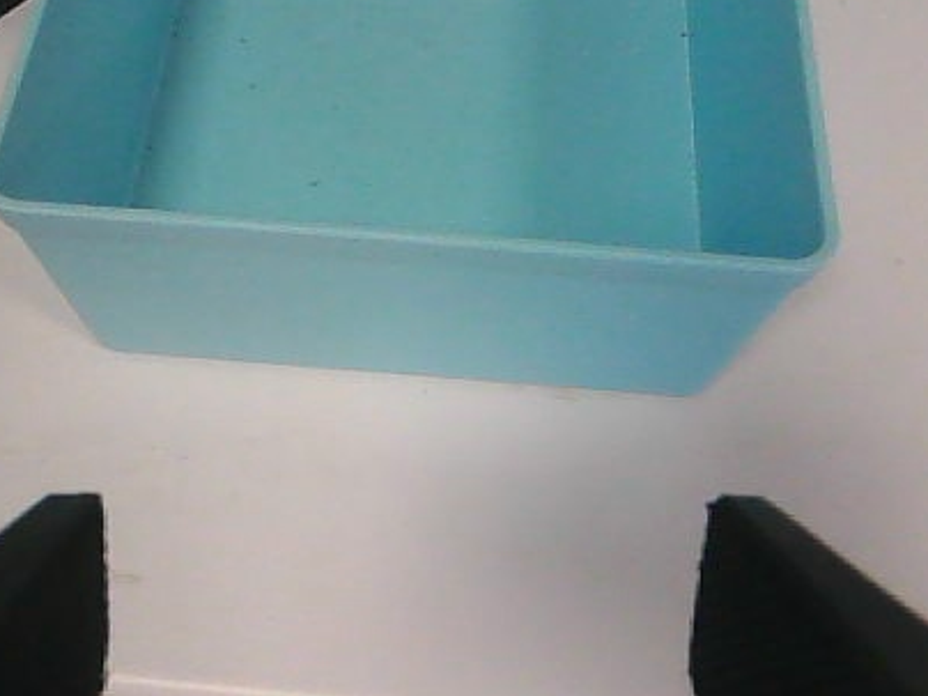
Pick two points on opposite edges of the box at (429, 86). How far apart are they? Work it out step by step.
Physical size ≈ 23.7 cm
Endpoints: (14, 86), (814, 86)
Apparent size = 814 − 14 = 800 px
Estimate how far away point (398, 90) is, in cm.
45.9
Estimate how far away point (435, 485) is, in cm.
38.7
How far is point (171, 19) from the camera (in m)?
0.471
